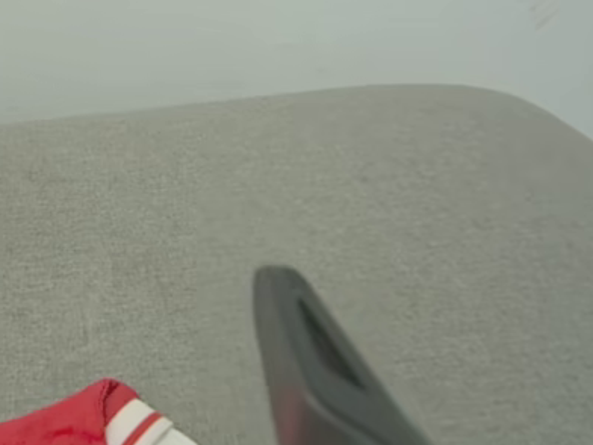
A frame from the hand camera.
1. Guess how far the point at x=49, y=180 is from the lens.
[A] 403 millimetres
[B] 646 millimetres
[A]
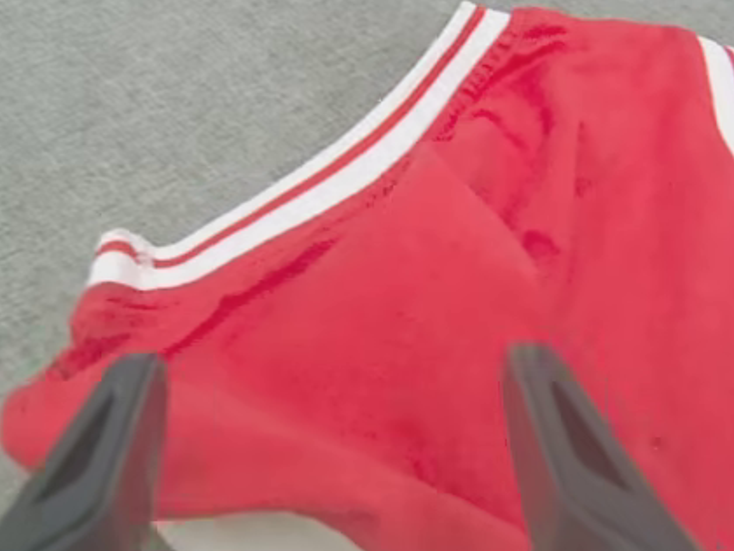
2. Guess how far the point at x=378, y=147 is from the lens.
[A] 237 millimetres
[B] 482 millimetres
[A]
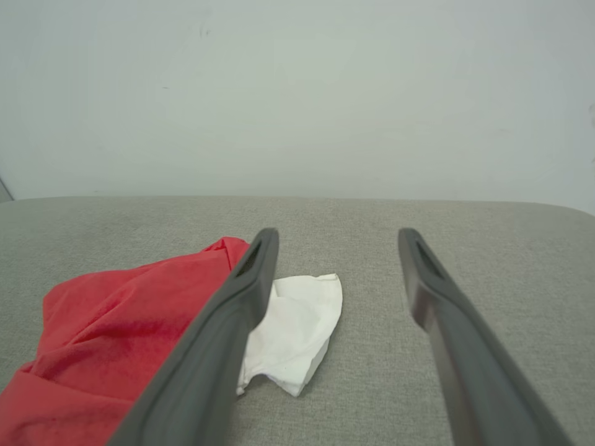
3. Guess how far the point at x=551, y=108 is from the lens.
[A] 480 millimetres
[B] 817 millimetres
[A]
